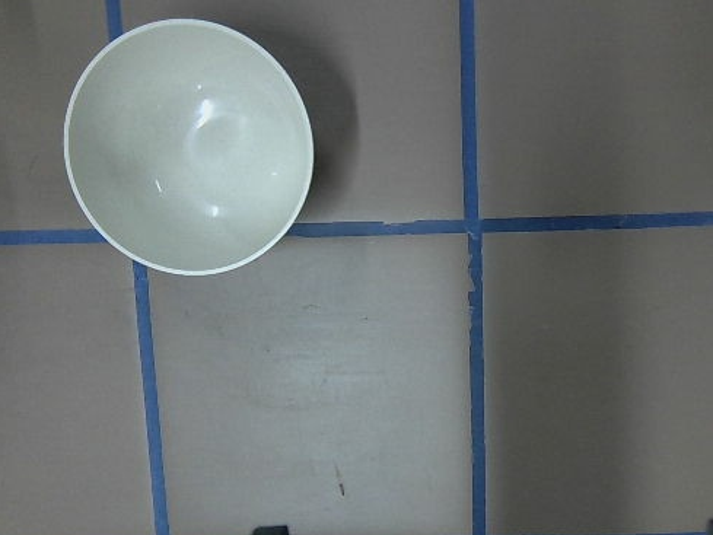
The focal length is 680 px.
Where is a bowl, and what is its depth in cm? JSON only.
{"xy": [190, 152], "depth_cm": 46.7}
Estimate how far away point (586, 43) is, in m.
0.456
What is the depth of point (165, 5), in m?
0.460
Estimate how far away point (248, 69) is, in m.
0.427
